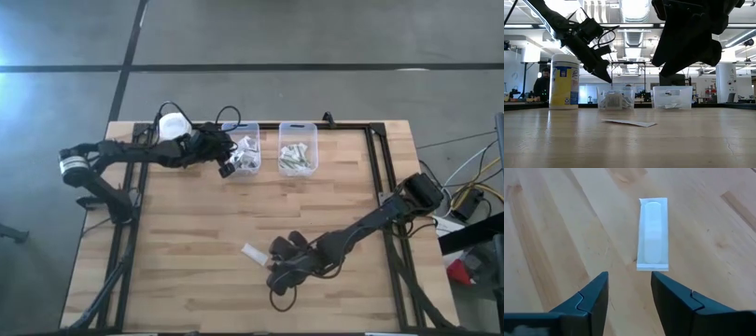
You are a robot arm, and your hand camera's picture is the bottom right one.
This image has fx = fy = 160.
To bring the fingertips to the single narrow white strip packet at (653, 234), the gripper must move 3.0 cm to the right, 1.1 cm up and 8.5 cm forward.
